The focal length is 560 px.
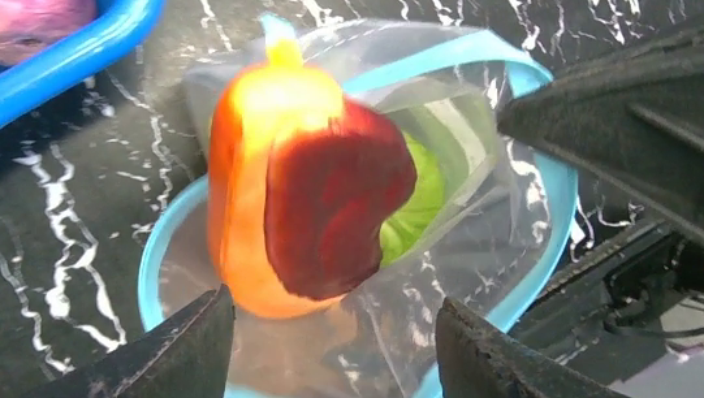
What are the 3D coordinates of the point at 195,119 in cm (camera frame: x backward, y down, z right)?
(-37.8, -5.3, -10.5)

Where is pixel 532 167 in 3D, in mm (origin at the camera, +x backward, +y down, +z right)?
(-185, -10, 59)

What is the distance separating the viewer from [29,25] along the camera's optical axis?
0.288 m

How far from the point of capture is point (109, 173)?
36.8 cm

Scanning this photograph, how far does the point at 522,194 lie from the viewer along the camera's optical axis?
7.50 inches

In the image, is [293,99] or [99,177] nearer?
[293,99]

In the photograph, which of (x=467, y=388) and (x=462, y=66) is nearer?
(x=467, y=388)

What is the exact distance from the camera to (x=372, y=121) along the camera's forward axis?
0.177m

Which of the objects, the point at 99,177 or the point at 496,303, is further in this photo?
the point at 99,177

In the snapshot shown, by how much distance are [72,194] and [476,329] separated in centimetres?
32.7

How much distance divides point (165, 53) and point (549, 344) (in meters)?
0.408

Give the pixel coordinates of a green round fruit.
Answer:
(426, 190)

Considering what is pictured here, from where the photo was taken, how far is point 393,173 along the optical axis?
0.596 feet

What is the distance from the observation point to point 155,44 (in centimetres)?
37.3

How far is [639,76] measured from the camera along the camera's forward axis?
15.5 centimetres

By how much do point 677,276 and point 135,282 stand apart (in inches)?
19.47

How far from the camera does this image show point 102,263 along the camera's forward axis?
0.370m

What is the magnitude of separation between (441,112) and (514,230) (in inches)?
1.94
